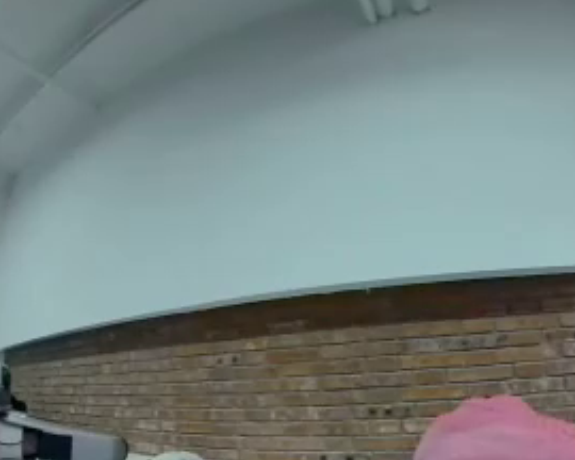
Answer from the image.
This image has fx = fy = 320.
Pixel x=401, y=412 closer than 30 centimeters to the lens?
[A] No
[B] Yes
[A]
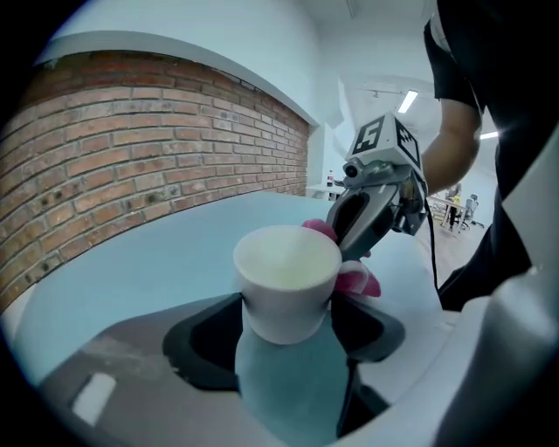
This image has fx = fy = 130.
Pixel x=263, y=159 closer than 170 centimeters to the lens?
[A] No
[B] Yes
[B]
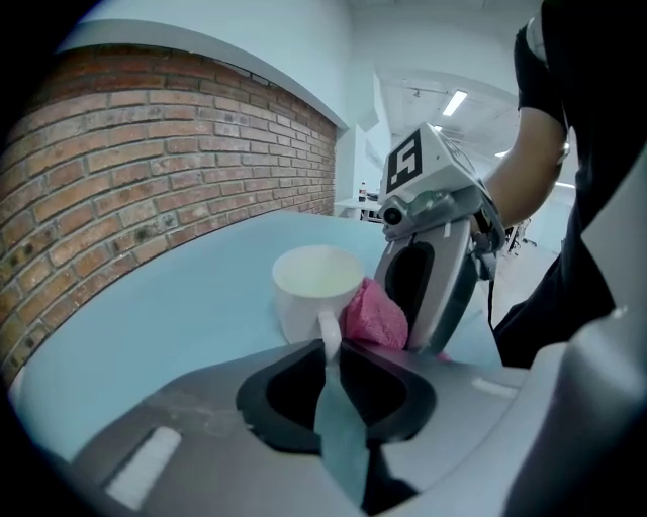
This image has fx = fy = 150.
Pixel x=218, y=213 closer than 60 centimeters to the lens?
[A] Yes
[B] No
[A]
